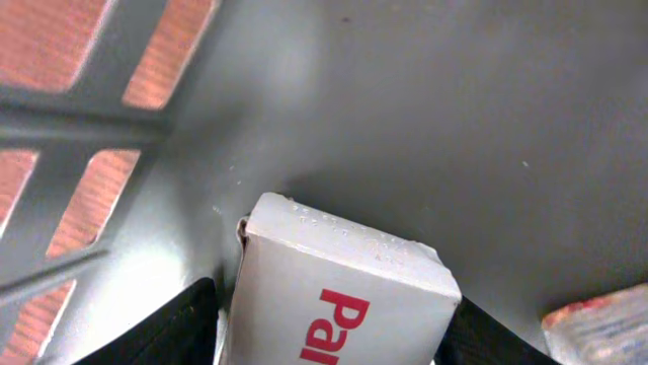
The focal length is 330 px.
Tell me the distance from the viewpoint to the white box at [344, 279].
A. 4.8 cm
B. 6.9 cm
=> B. 6.9 cm
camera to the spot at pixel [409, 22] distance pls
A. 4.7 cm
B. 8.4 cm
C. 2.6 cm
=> B. 8.4 cm
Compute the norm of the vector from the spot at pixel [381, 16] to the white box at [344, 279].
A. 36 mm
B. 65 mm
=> B. 65 mm
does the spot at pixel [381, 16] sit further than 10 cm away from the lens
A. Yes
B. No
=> B. No
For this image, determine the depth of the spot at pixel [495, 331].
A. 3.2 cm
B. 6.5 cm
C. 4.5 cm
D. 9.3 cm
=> B. 6.5 cm
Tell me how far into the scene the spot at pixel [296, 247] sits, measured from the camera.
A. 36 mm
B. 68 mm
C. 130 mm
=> B. 68 mm
